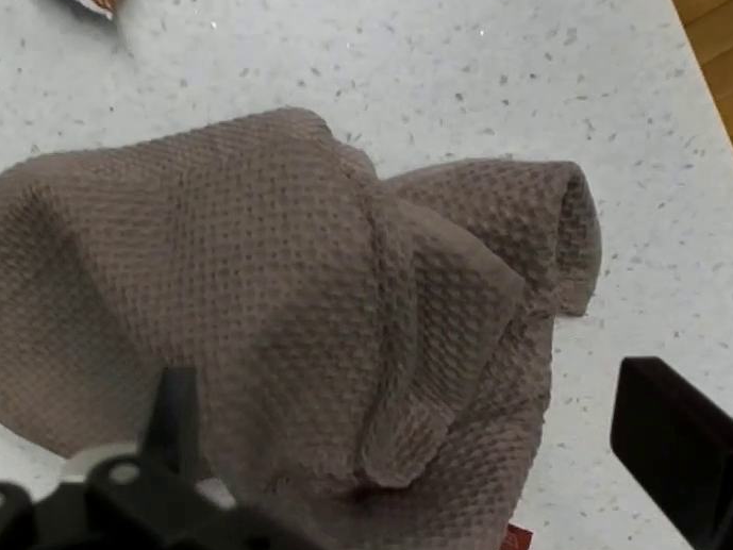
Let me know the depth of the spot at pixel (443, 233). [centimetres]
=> 25.7 centimeters.
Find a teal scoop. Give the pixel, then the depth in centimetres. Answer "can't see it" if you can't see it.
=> can't see it
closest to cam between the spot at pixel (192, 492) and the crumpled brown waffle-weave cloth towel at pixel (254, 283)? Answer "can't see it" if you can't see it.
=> The spot at pixel (192, 492).
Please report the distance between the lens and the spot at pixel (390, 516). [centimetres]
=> 28.9 centimeters.
